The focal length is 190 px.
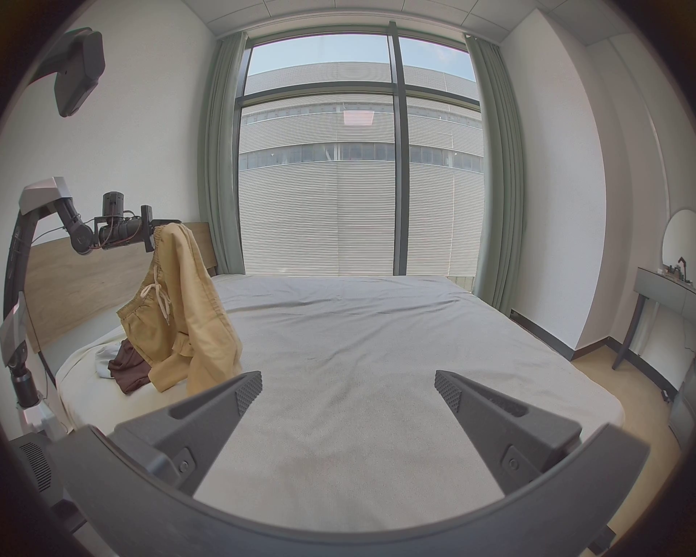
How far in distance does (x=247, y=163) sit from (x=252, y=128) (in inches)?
13.88

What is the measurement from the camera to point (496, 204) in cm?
121.7

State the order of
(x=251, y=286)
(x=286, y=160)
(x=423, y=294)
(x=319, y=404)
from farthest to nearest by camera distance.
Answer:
1. (x=286, y=160)
2. (x=251, y=286)
3. (x=423, y=294)
4. (x=319, y=404)

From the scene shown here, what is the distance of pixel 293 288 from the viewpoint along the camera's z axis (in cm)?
119.5

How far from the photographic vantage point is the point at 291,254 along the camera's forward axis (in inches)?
62.60

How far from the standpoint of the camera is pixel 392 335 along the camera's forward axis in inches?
25.97

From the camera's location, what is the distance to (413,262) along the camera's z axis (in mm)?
1490

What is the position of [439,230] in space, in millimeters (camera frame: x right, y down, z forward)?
(759, -402, 1429)

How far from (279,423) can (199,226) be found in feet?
5.25

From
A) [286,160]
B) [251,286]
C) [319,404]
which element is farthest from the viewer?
[286,160]

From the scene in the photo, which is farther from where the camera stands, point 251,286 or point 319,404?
point 251,286

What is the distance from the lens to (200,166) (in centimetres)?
121.0

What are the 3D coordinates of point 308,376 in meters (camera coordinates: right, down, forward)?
(-0.105, 0.266, 0.470)

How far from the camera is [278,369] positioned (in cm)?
49.0

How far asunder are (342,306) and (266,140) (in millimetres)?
1583

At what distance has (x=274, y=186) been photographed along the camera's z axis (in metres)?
1.45

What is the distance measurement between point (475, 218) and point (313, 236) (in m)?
1.42

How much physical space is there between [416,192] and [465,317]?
3.448 ft

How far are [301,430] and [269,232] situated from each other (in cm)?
153.8

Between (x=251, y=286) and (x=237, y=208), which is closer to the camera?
(x=251, y=286)

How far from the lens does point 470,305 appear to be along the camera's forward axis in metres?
0.89

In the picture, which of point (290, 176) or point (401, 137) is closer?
point (401, 137)

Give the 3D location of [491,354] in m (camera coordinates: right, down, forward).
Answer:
(0.469, 0.246, 0.491)
